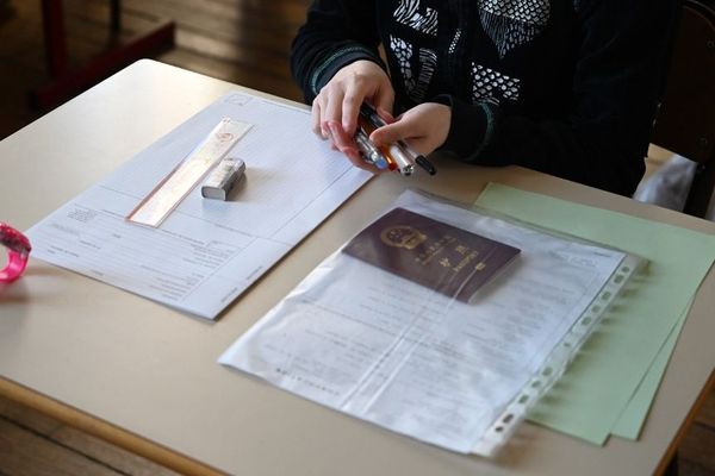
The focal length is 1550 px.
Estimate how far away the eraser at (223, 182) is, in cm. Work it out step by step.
Opposite edges: (239, 158), (209, 199)
True span ≈ 4.7 cm
Span in the image = √((239 − 209)² + (199 − 158)²) = 51 px
Distance from the camera = focal length × true span ÷ span in the image = 1550 × 4.7 ÷ 51 = 142.8 cm
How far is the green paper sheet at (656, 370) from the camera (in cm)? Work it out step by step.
Opposite edges: (692, 300), (623, 438)
True span ≈ 12.1 cm
Span in the image = √((692 − 623)² + (438 − 300)²) = 154 px
Distance from the camera = focal length × true span ÷ span in the image = 1550 × 12.1 ÷ 154 = 121.8 cm
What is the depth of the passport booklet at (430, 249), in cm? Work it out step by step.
Opposite edges: (342, 250), (519, 253)
True span ≈ 15.7 cm
Span in the image = √((519 − 342)² + (253 − 250)²) = 177 px
Distance from the camera = focal length × true span ÷ span in the image = 1550 × 15.7 ÷ 177 = 137.5 cm
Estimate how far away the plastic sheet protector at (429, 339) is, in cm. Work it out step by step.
Opposite edges: (220, 363), (638, 260)
True span ≈ 35.9 cm
Span in the image = √((638 − 220)² + (363 − 260)²) = 431 px
Distance from the camera = focal length × true span ÷ span in the image = 1550 × 35.9 ÷ 431 = 129.1 cm
